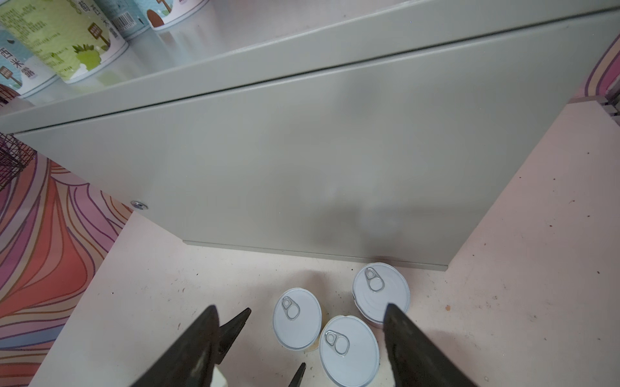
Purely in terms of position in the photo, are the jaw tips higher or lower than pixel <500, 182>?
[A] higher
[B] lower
B
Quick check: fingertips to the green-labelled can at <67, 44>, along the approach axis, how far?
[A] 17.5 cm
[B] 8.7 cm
A
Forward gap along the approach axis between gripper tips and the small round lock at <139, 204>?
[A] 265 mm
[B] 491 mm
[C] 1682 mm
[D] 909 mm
A
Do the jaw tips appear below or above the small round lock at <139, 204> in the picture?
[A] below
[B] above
A
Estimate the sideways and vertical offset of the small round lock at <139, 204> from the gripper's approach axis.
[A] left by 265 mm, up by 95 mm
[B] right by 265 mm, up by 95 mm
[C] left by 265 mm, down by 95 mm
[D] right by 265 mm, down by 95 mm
C
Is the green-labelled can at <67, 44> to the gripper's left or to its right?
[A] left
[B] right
A
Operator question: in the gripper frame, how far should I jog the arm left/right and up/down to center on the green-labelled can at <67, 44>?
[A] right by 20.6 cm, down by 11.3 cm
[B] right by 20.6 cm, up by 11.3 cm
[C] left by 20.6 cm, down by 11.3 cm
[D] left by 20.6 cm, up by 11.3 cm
D
